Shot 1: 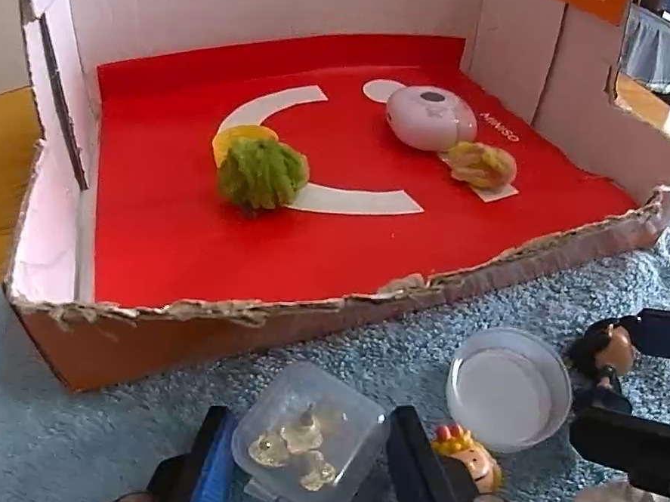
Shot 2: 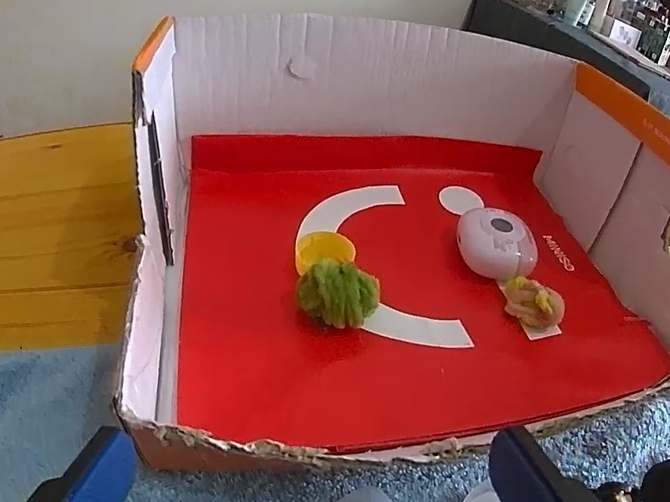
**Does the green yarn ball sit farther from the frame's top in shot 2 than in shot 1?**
yes

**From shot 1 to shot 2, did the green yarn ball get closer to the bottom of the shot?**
yes

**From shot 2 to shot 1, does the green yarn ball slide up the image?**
yes

